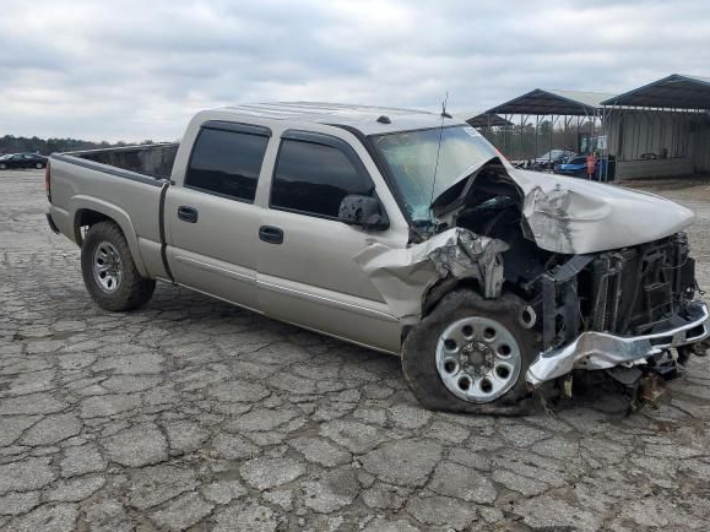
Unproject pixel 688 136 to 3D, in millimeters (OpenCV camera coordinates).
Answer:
(15596, -6050, 30612)

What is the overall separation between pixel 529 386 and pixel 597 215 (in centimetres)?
105

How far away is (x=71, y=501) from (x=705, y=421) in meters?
3.52

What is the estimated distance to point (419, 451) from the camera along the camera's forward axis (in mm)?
3549

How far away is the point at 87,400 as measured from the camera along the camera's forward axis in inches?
165

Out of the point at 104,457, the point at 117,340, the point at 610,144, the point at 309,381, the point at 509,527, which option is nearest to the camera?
the point at 509,527

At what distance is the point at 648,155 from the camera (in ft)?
95.4

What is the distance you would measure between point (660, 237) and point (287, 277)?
2422mm

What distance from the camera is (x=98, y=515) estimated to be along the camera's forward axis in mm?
2945

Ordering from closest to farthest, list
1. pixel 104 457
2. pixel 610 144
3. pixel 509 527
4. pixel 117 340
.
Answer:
1. pixel 509 527
2. pixel 104 457
3. pixel 117 340
4. pixel 610 144

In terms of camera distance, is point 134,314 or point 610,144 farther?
point 610,144

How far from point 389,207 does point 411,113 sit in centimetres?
167

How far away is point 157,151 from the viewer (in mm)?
7609

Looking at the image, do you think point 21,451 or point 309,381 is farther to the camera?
point 309,381

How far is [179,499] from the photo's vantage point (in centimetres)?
308

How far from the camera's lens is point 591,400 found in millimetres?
4213

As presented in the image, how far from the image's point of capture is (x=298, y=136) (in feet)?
15.4

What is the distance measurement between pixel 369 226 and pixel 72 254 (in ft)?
22.4

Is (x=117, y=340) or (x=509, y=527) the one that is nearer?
(x=509, y=527)

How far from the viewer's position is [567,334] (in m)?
3.69

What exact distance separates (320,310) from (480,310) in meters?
1.18

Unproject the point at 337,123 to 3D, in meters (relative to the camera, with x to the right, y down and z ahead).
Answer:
(-0.12, -1.01, 4.63)

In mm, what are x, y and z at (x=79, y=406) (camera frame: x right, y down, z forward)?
(-1714, 872, 4095)
